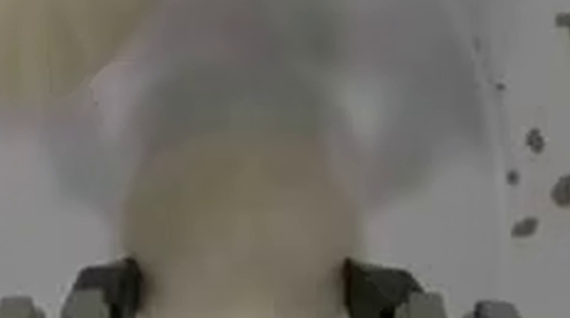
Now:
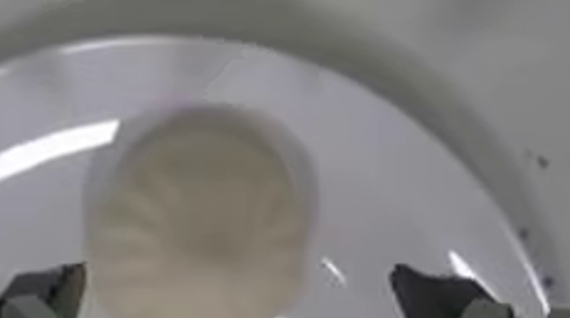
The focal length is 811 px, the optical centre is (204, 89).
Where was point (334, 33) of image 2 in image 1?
out of view
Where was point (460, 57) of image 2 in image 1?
out of view
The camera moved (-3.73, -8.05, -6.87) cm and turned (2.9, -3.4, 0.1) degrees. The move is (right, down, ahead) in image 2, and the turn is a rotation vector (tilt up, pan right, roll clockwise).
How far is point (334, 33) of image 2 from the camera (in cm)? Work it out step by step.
Match in image 1: out of view, so can't triangulate
Estimated depth ≈ 32.4 cm
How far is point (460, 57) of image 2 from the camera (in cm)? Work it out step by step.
Match in image 1: out of view, so can't triangulate
Estimated depth ≈ 32.9 cm
